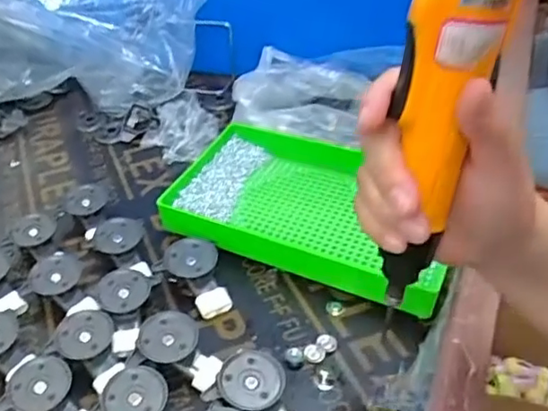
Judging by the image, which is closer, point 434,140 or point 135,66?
point 434,140

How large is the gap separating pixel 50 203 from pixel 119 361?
22.9cm

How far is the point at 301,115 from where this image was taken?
599 mm

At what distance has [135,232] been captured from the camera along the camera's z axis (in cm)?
51.0

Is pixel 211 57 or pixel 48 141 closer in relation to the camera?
pixel 48 141

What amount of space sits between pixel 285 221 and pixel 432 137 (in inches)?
9.70

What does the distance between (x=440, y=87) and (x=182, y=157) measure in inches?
15.00

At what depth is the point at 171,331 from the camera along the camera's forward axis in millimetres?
431

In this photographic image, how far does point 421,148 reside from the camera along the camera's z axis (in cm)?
31.3

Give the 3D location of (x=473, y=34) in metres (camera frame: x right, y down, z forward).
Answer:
(0.089, -0.078, 0.278)

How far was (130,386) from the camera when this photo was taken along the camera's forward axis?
0.393 meters

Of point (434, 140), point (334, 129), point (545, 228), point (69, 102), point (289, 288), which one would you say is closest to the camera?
point (434, 140)

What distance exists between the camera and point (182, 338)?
0.424m

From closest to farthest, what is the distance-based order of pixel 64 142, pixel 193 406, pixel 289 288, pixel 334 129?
pixel 193 406 → pixel 289 288 → pixel 334 129 → pixel 64 142

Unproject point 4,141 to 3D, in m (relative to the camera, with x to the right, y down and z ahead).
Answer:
(-0.328, -0.078, 0.673)

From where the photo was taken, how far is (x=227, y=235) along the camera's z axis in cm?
49.8

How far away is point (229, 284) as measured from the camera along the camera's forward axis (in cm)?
49.7

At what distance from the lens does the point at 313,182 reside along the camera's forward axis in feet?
1.915

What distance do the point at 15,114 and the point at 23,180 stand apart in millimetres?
132

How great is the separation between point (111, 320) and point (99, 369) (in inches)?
1.42

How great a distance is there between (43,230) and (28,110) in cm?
29.7

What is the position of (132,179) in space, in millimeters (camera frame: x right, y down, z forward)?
(-152, -28, 614)

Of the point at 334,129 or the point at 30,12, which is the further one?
the point at 30,12
